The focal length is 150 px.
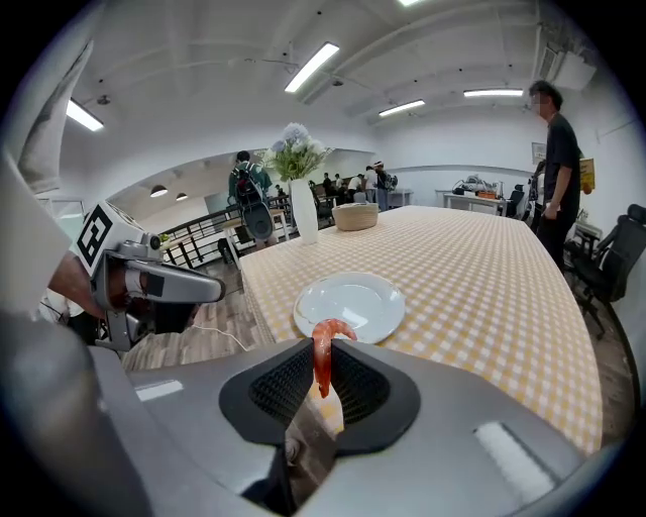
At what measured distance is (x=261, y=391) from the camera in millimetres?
51

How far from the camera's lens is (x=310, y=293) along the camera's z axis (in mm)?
242

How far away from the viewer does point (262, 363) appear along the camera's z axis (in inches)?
2.49

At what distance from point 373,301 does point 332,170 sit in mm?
5596

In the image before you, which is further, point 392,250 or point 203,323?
point 203,323

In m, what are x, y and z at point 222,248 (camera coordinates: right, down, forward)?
(-1.839, -0.236, 2.478)

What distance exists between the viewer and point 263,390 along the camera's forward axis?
5.2 cm

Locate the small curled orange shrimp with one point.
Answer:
(321, 360)

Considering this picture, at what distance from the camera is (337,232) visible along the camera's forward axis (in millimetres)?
592

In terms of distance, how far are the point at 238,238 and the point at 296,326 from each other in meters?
3.695

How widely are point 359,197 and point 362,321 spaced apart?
532.9 centimetres

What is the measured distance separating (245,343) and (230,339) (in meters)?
0.165

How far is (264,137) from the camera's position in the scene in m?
2.720

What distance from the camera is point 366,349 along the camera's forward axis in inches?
3.16

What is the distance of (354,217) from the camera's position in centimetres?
55.5

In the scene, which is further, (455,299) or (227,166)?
(227,166)

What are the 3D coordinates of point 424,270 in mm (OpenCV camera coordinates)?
(191, 16, 259)

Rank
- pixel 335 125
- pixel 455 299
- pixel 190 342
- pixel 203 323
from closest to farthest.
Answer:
pixel 455 299 < pixel 190 342 < pixel 203 323 < pixel 335 125
